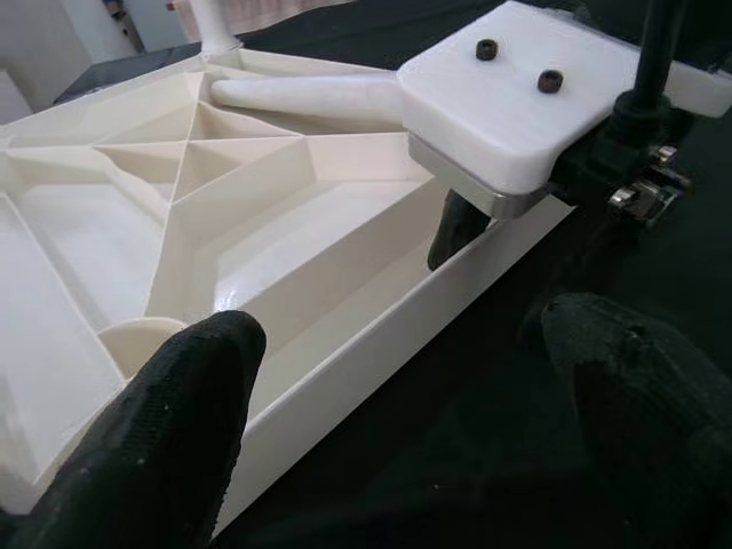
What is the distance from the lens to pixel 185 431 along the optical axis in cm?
6.4

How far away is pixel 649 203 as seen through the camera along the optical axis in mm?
130

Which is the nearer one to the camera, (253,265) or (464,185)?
(464,185)

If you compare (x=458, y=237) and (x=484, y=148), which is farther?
(x=458, y=237)

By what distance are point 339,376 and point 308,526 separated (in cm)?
5.6

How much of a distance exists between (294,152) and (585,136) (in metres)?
0.213

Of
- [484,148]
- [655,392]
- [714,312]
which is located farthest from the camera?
[714,312]

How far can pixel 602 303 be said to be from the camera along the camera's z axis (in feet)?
0.283

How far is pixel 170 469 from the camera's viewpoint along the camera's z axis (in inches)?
2.39

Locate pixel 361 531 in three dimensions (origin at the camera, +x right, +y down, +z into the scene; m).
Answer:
(-0.002, 0.087, 0.159)

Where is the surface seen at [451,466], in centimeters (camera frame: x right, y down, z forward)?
(3.0, 6.9, 16.9)

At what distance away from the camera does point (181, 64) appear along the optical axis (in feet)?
1.435

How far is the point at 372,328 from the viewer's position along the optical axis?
5.95 inches

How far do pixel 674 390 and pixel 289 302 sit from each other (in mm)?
162

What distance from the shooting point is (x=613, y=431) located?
74mm

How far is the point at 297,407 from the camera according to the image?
0.473ft

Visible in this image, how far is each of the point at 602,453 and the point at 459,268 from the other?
101mm

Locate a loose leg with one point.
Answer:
[308,98]
